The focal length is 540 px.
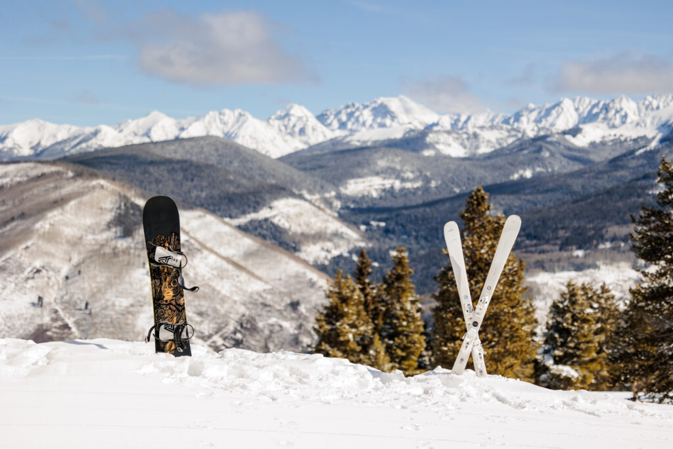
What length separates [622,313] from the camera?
3094cm

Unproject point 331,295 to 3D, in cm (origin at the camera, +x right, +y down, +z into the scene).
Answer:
(-30, 438, 3347)

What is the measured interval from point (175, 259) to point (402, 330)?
23.6 m

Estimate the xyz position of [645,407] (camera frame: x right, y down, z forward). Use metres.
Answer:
(7.40, 4.39, 12.98)

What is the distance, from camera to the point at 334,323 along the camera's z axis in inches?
1324

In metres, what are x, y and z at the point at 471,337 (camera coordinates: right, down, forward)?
(3.80, 3.18, 15.24)

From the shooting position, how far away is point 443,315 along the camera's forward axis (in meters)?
25.3

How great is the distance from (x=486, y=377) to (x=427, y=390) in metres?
2.56

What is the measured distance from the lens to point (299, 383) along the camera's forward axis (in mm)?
12211

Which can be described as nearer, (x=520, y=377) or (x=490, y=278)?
(x=490, y=278)

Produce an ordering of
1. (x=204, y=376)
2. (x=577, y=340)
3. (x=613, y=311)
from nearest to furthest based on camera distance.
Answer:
(x=204, y=376)
(x=577, y=340)
(x=613, y=311)

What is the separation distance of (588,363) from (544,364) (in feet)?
9.27

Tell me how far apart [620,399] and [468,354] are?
12.5 ft

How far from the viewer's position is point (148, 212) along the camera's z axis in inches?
572

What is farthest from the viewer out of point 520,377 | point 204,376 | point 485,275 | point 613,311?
point 613,311

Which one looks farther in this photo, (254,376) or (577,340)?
(577,340)

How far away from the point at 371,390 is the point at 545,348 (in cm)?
2953

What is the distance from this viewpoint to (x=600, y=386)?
4603 centimetres

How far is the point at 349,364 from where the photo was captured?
14.3m

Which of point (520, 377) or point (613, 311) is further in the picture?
point (613, 311)

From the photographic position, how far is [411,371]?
35.0 metres

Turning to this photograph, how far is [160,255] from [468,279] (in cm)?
1483

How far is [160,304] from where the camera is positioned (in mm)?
14359
